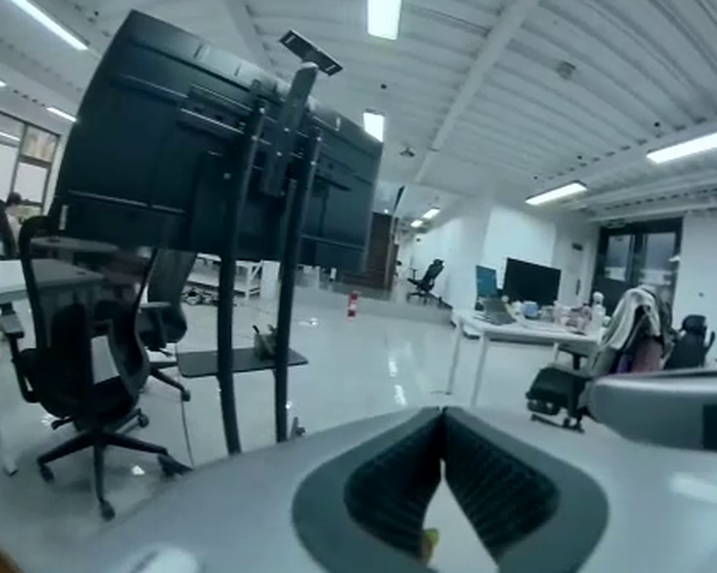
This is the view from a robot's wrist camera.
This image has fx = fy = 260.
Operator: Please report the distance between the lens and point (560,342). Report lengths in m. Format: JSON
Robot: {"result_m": 1.49}
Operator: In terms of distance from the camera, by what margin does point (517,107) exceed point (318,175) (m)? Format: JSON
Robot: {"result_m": 0.96}
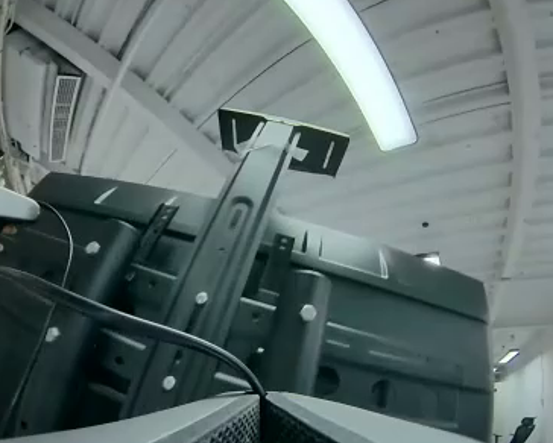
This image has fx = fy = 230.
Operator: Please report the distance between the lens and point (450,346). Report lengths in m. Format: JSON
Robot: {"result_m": 0.31}
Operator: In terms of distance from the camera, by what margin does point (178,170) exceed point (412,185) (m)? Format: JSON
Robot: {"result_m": 0.51}
